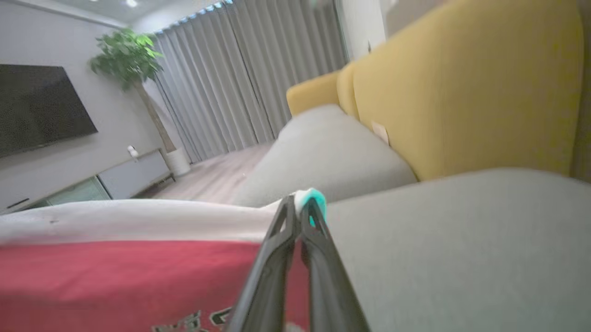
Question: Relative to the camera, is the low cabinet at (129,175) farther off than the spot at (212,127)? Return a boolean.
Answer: False

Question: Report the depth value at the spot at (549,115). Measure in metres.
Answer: 0.440 metres.

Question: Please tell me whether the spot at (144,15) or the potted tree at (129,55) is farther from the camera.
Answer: The spot at (144,15).

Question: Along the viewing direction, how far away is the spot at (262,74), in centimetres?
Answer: 362.0 centimetres.

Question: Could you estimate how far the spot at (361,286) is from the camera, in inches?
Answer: 9.5 inches.

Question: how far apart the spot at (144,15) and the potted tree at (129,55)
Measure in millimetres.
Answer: 1140 millimetres.

